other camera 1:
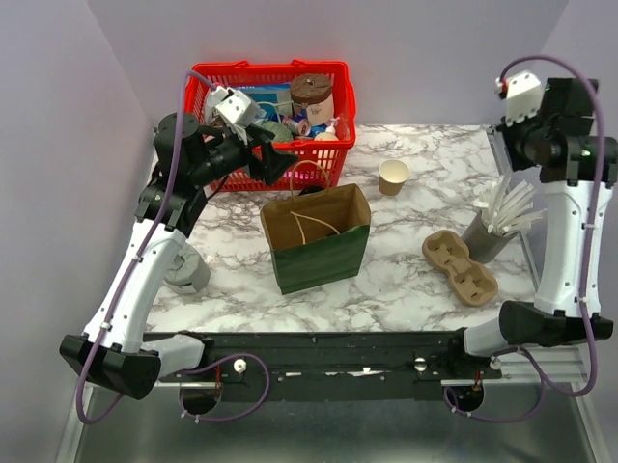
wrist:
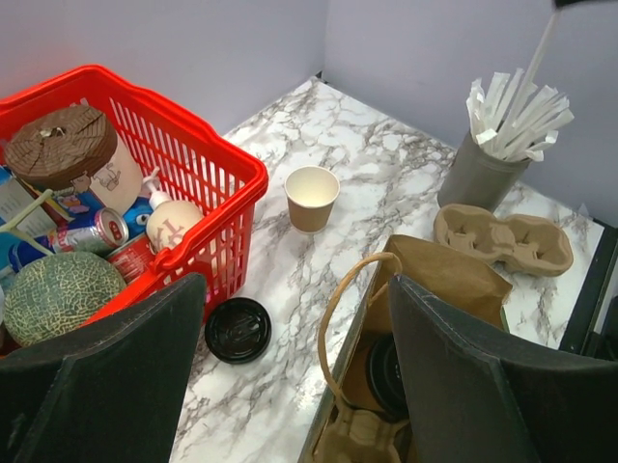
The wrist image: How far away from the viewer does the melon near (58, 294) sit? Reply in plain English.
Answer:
The depth is 38.7 centimeters.
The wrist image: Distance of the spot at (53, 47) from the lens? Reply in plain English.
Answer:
46.1 centimeters from the camera.
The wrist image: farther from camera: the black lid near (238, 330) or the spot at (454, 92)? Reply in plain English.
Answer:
The spot at (454, 92) lies farther out.
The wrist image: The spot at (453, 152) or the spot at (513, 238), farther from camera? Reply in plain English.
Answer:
The spot at (453, 152), by depth.
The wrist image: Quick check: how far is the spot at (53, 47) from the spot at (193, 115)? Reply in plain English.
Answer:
approx 20.1 centimeters
